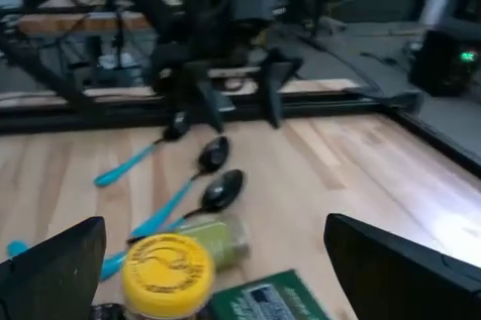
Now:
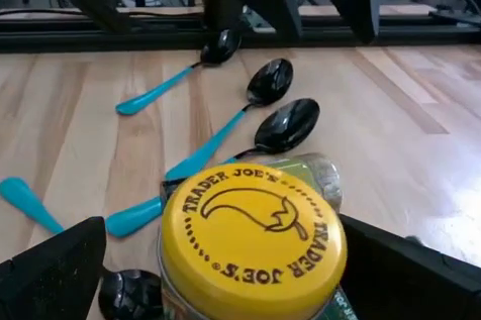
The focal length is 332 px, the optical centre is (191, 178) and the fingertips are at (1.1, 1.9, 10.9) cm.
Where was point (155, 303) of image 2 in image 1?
out of view
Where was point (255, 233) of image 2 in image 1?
[165, 270]
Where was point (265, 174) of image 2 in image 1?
[177, 239]
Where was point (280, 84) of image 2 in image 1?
[218, 158]
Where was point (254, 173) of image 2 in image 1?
[172, 239]
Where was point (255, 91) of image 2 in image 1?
[202, 162]
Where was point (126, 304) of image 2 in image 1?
out of view
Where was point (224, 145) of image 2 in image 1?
[177, 207]
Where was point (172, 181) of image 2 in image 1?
[134, 238]
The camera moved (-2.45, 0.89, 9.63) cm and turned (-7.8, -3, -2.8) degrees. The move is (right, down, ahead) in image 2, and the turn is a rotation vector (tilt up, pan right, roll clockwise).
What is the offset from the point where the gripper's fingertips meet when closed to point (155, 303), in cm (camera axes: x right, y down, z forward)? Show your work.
Same point in image 1: out of view, so can't triangulate
Depth by eye ≈ 15.9 cm
Right of the camera = (x − centre x) × depth / focal length = (155 − 191) × 15.9 / 332 = -1.7 cm
Down from the camera = (y − centre y) × depth / focal length = (303 − 178) × 15.9 / 332 = 6.0 cm
From the fingertips = (right, down, depth) − fingertips = (-1.7, 6.0, 15.9) − (1.1, 1.9, 10.9) = (-2.8, 4.1, 5.0) cm
Between the fingers? no
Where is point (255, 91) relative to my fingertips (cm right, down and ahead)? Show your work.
Same point in image 1: (202, 162)
Lens distortion: small
Corrected for the turn = (202, 162) rotated by (7.8, 3, 2.8) degrees = (222, 117)
Disparity in x = 222 − 255 = -33 px
Pixels from centre = 222 − 191 = 31 px
Depth = (focal length × move right − pixels from centre × move ahead) / disparity = (332 × (-2.45) − 31 × 9.63) / (-33) = (-813.4 − 298.53) / (-33) = -1111.93 / (-33) = 33.7 cm
Right of the camera = (x − centre x) × depth / focal length = (255 − 191) × 33.7 / 332 = 6.5 cm
Down from the camera = (y − centre y) × depth / focal length = (91 − 178) × 33.7 / 332 = -8.8 cm
From the fingertips = (right, down, depth) − fingertips = (6.5, -8.8, 33.7) − (1.1, 1.9, 10.9) = (5.4, -10.7, 22.8) cm
Between the fingers? no
